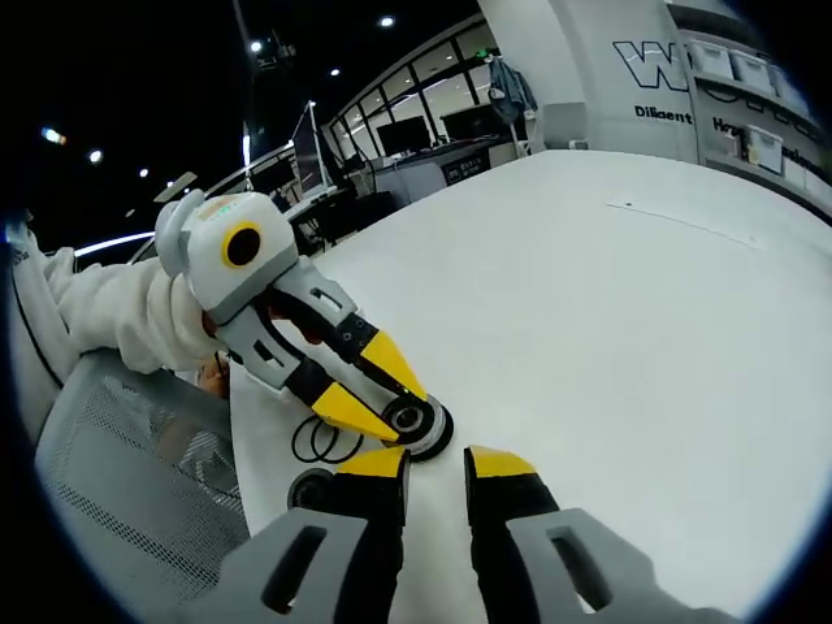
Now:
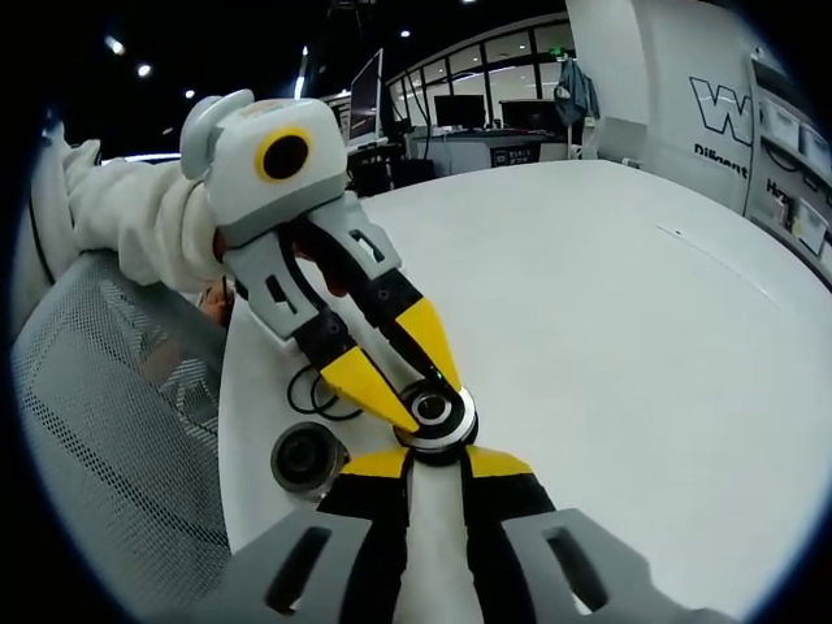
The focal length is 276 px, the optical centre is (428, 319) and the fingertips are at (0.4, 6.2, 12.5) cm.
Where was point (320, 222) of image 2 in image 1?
[285, 288]
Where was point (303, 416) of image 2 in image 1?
[308, 465]
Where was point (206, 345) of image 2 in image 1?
[212, 418]
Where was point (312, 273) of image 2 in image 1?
[289, 330]
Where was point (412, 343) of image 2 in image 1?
[379, 370]
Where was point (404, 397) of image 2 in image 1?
[385, 414]
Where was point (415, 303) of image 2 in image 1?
[374, 337]
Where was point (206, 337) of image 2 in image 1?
[210, 411]
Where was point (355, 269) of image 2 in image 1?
[321, 321]
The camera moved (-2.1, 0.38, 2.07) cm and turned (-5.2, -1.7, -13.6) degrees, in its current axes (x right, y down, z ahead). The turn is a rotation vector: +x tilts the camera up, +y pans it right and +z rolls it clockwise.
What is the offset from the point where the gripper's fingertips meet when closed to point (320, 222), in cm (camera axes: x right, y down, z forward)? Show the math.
Match in image 1: (285, 288)
Lens distortion: too large to triangulate
Depth by eye: about 13.3 cm
Right of the camera: about -5.8 cm
Down from the camera: about -5.1 cm
From the fingertips = (right, down, depth) - fingertips = (-5.8, -5.1, 13.3) - (0.4, 6.2, 12.5) = (-6.2, -11.3, 0.8) cm
Between the fingers? no
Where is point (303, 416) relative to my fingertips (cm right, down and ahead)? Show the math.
Match in image 1: (308, 465)
Lens distortion: too large to triangulate
Depth by eye: about 15.5 cm
Right of the camera: about -7.9 cm
Down from the camera: about 6.2 cm
From the fingertips = (right, down, depth) - fingertips = (-7.9, 6.2, 15.5) - (0.4, 6.2, 12.5) = (-8.3, 0.0, 3.0) cm
Between the fingers? no
